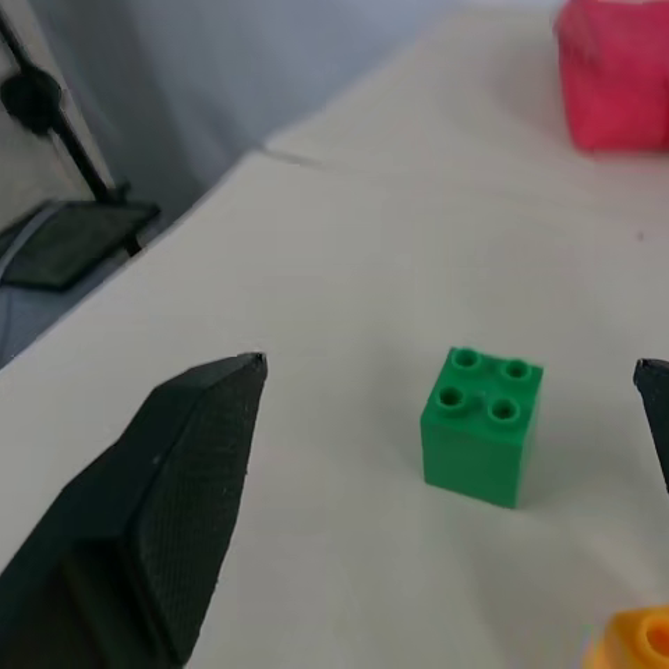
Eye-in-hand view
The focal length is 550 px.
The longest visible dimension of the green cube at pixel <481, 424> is 4.2 cm.
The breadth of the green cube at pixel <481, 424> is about 2.9 cm.
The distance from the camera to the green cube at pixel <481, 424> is 14.9 cm.
